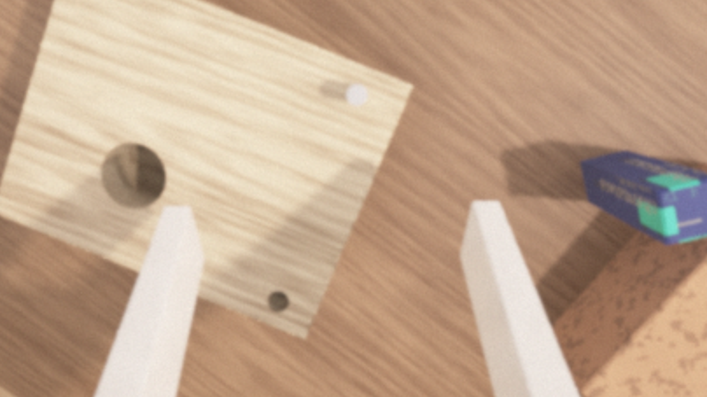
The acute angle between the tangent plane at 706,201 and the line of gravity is 90°.
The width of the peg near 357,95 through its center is 5 mm.
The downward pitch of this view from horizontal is 77°.
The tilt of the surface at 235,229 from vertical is 90°.
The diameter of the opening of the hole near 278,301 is 7 mm.
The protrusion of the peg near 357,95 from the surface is 12 mm.
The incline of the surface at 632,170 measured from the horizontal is 90°.
